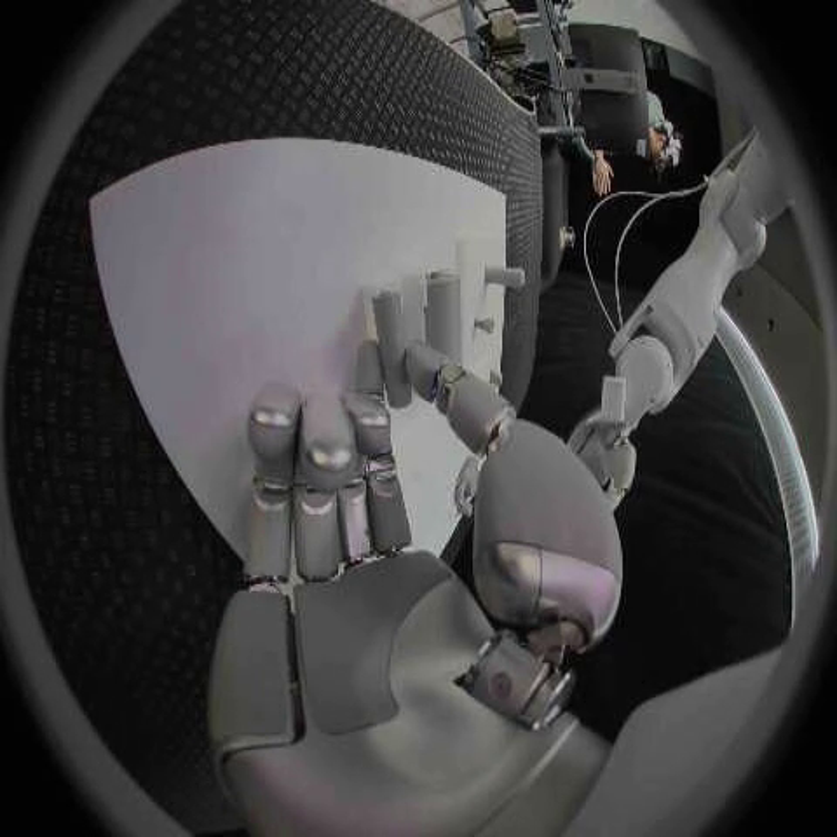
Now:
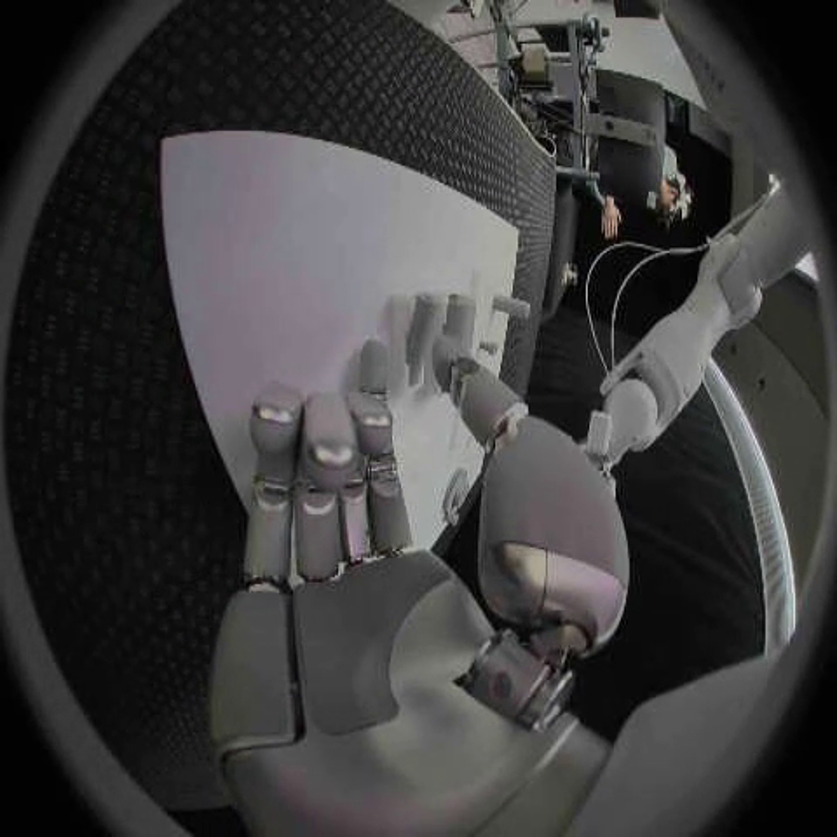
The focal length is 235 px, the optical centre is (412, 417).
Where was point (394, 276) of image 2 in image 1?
[361, 266]
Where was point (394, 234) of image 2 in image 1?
[355, 220]
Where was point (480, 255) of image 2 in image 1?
[463, 226]
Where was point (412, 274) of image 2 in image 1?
[383, 260]
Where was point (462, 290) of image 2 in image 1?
[447, 266]
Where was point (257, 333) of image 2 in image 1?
[210, 364]
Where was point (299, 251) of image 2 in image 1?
[243, 265]
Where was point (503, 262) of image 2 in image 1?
[491, 231]
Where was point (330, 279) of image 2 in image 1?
[284, 286]
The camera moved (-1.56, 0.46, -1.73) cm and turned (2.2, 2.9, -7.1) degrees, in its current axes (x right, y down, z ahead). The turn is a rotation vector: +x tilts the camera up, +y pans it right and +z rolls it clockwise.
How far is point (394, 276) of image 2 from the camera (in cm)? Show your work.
In image 1: (361, 266)
Lens distortion: too large to triangulate
Depth ~ 14.3 cm
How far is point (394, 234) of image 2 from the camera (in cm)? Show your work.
In image 1: (355, 220)
Lens distortion: too large to triangulate
Depth ~ 13.2 cm
